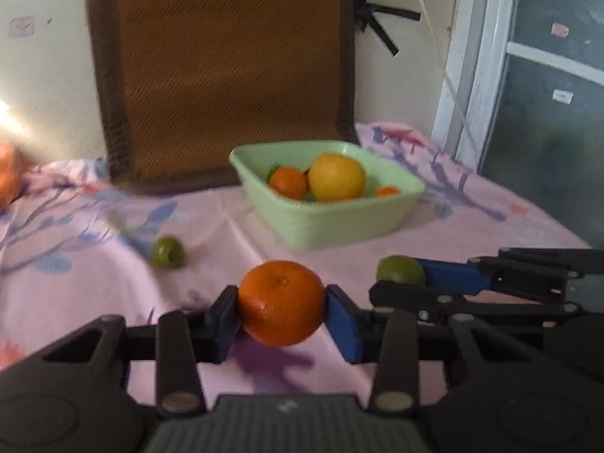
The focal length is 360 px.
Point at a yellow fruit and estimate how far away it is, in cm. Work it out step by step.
Position in the image: (336, 177)
Endpoints: (308, 177), (365, 177)
Apparent size = 365 - 308 = 57 px
Actual size ≈ 6.0 cm
Depth = focal length × actual size / apparent size = 360 × 6.0 / 57 = 37.9 cm
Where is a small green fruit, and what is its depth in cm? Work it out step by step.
Position in the image: (166, 249)
Endpoints: (167, 235), (167, 267)
Apparent size = 267 - 235 = 32 px
Actual size ≈ 2.6 cm
Depth = focal length × actual size / apparent size = 360 × 2.6 / 32 = 29.2 cm
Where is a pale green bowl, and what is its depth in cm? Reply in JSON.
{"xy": [304, 225], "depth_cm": 30.5}
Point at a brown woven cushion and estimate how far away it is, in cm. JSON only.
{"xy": [223, 45], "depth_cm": 44.6}
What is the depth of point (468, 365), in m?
0.066
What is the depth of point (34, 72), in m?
0.355
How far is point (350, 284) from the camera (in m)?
0.289
